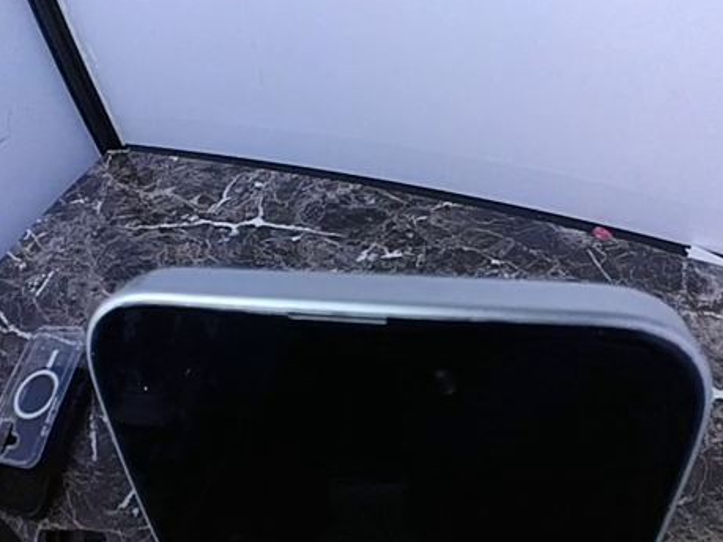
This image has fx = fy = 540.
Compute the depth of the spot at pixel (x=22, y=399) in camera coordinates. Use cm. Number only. 43.8
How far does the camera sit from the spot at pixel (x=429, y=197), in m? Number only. 0.555
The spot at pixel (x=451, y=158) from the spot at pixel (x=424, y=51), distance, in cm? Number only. 12.0
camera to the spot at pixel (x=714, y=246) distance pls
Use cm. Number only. 45.8
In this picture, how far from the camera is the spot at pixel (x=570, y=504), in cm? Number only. 6.0
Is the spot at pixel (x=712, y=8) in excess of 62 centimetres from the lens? Nope
